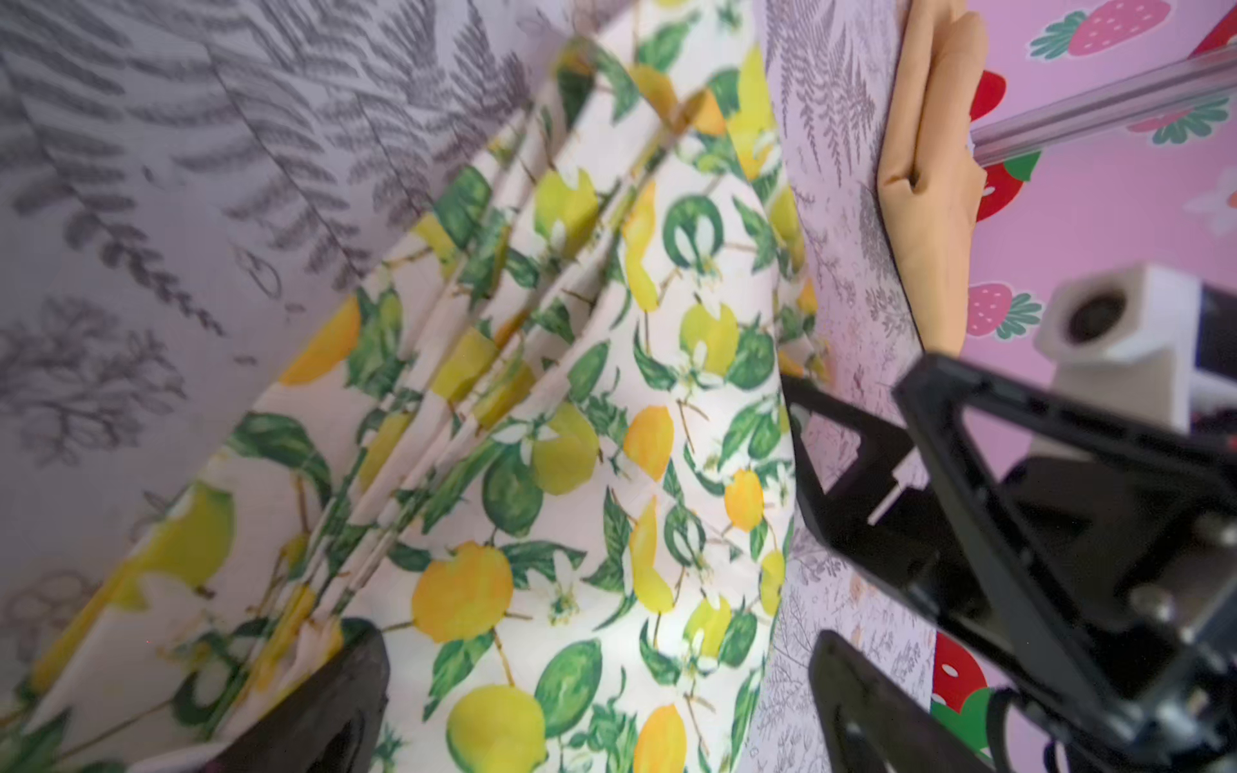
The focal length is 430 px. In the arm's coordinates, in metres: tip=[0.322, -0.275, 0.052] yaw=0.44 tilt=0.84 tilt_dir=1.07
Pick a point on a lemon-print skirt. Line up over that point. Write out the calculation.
Lemon-print skirt: pixel (504, 478)
Where the gripper would land: (555, 613)
Offset right in the image ≈ -0.013 m
Offset up in the image ≈ 0.033 m
Image right, in the arm's axes = (cos(yaw), sin(yaw)) = (cos(0.44), sin(0.44)) = (0.905, 0.426)
Image up, in the arm's axes = (-sin(yaw), cos(yaw)) = (-0.426, 0.905)
Move = offset right × image right + offset up × image up = -0.013 × (0.905, 0.426) + 0.033 × (-0.426, 0.905) = (-0.026, 0.024) m
Goal = tip + move = (0.322, -0.275) + (-0.026, 0.024) = (0.296, -0.251) m
Distance to move = √((-0.026)² + 0.024²) = 0.035 m
Lined up before moving (within 0.02 m)? 0.035 ≥ 0.02, so no
